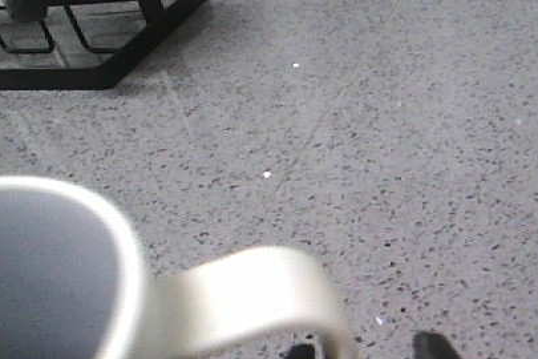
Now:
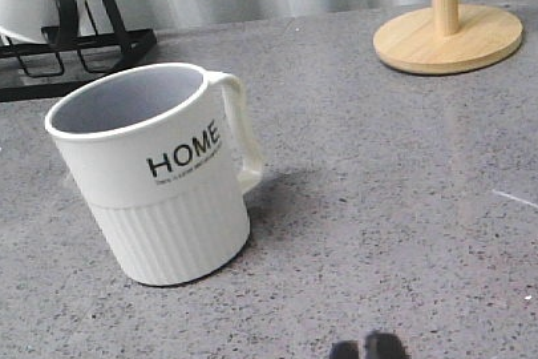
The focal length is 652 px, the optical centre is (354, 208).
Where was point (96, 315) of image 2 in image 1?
out of view
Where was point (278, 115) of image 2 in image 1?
[389, 183]
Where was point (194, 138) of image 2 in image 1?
out of view
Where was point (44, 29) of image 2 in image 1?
out of view
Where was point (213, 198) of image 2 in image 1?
out of view
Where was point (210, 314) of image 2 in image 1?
out of view
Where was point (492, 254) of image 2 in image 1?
out of view
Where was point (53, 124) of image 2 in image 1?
out of view
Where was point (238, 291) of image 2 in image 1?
out of view
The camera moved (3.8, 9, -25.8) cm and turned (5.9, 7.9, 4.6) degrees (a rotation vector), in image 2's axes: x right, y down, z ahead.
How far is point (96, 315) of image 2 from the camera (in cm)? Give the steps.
In image 1: out of view, so can't triangulate
Estimated depth: about 34.5 cm
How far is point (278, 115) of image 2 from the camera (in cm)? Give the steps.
In image 1: (389, 183)
Lens distortion: small
With the camera's turn undone = (389, 183) rotated by (-5.9, -7.9, -4.6) degrees = (300, 251)
Disparity in y = 251 - 115 = 136 px
Pixels from centre = 251 - 208 = 43 px
Depth = (focal length * move down - pixels from centre * move ahead) / disparity = (652 * 9 - 43 * (-25.8)) / 136 = (5868 - (-1109.4)) / 136 = 6977.4 / 136 = 51.3 cm
